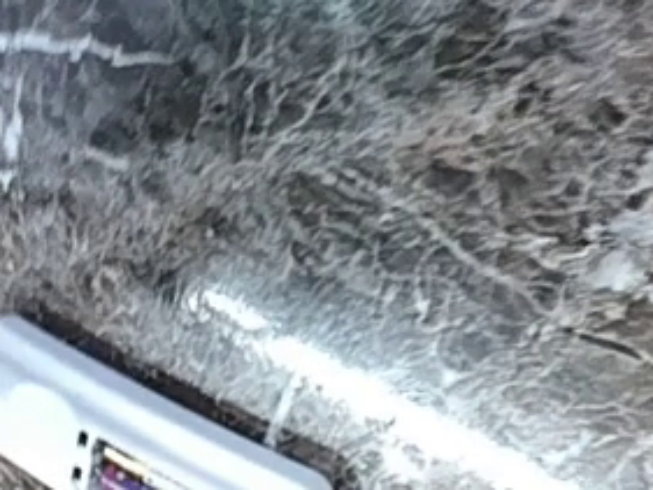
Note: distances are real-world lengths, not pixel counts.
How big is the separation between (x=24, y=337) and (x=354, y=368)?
10.9cm

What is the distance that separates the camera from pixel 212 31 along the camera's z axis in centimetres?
22.0

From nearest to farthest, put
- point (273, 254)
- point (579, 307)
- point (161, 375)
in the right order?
point (579, 307)
point (273, 254)
point (161, 375)

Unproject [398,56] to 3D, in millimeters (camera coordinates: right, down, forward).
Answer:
(19, -48, 201)

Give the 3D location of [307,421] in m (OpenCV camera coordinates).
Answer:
(-0.005, 0.051, 0.228)

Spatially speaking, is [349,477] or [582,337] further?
[349,477]

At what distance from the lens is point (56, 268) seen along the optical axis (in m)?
0.254

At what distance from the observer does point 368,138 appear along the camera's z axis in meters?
0.207

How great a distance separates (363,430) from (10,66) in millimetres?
164

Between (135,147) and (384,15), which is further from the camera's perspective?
(135,147)

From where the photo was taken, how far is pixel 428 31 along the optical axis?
0.197 metres

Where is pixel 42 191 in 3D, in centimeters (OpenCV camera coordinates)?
(-9.3, -1.6, 25.1)

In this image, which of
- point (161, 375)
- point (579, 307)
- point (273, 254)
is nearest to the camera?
point (579, 307)

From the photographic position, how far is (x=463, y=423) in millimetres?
210

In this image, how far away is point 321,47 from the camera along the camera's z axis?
208 mm

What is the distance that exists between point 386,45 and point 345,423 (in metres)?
0.105

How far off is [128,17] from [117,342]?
0.336 ft

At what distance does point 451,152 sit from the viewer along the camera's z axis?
200 millimetres

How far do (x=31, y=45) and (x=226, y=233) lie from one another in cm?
9.4

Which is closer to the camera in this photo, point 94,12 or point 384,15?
point 384,15

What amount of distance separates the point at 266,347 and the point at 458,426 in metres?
0.059

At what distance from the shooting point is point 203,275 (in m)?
0.233

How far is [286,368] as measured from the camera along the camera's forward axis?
0.227m
